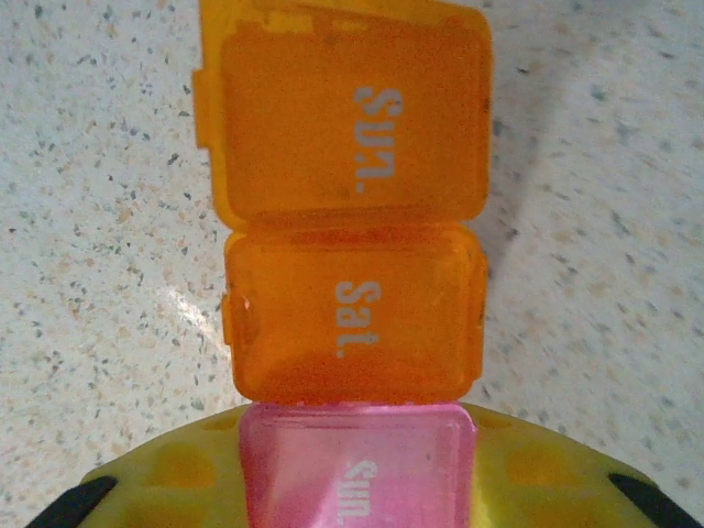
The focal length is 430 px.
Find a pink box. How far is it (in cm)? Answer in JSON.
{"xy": [353, 466], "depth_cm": 7.0}
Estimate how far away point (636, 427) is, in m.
0.11
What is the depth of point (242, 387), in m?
0.07
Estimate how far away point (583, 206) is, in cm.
11.1
